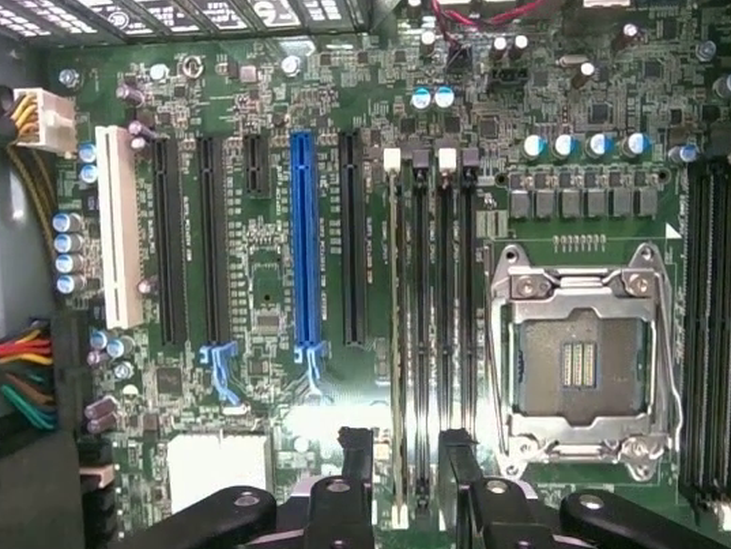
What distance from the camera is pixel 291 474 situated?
24.5cm

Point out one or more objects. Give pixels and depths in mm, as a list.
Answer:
- processor socket (579,363): 225 mm
- ram (400,343): 234 mm

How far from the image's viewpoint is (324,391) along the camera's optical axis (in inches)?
9.46

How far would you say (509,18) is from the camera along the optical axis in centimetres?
21.7

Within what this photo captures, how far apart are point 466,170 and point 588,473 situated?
0.14 meters

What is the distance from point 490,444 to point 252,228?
0.14 metres

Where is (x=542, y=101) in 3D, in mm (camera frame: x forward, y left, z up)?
(222, -74, 72)

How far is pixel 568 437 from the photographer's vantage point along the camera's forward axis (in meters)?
0.23

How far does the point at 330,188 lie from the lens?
234 mm

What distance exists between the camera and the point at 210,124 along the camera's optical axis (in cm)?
23.8

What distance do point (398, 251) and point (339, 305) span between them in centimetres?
3.5

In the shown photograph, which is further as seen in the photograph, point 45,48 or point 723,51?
point 45,48

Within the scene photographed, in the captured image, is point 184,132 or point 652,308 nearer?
point 652,308

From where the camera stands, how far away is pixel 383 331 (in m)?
0.24

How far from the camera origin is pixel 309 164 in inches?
8.88

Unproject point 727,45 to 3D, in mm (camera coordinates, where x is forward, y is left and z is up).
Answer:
(213, -148, 94)

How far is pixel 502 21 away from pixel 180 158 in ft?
0.49
